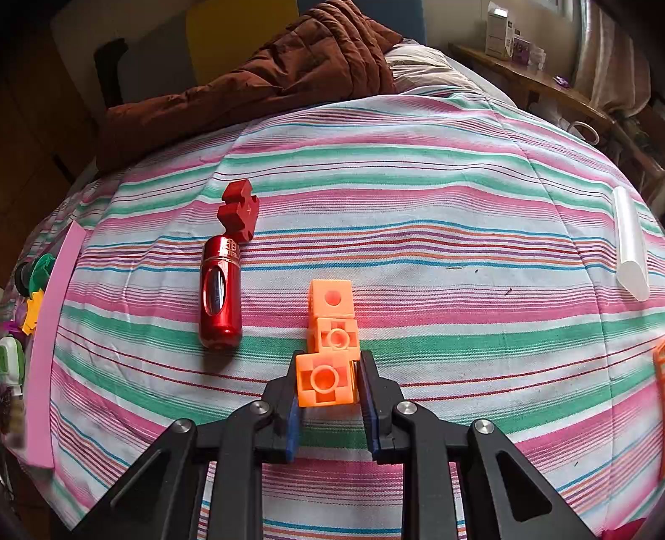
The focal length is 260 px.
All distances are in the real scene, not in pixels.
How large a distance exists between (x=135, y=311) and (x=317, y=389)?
0.161m

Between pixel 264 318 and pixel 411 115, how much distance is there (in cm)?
27.0

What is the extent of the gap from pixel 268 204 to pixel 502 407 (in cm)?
20.9

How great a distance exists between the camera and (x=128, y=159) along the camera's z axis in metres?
0.301

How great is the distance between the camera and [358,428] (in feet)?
0.345

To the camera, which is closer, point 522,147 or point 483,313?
point 483,313

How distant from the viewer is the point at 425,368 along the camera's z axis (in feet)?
0.385

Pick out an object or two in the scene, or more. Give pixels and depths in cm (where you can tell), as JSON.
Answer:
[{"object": "red puzzle block", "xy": [239, 211], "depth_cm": 16.0}, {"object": "translucent white tube", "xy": [630, 245]}, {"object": "wooden shelf", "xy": [539, 81]}, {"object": "brown quilt", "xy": [266, 77], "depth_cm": 27.7}, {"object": "orange block chain", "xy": [331, 345]}, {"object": "red metal cylinder", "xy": [220, 295], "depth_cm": 13.2}]

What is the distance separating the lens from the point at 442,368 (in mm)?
116

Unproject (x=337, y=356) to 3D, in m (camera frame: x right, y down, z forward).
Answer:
(0.002, 0.034, 0.098)

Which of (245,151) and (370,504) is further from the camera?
(245,151)

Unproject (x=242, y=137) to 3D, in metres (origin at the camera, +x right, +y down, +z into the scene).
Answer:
(-0.102, -0.154, 0.257)

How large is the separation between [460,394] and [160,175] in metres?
0.370

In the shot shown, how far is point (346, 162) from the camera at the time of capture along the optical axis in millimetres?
215

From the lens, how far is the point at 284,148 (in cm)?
23.8

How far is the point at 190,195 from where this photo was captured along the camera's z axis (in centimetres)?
21.9

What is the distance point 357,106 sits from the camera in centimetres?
26.4

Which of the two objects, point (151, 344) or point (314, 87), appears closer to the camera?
point (151, 344)
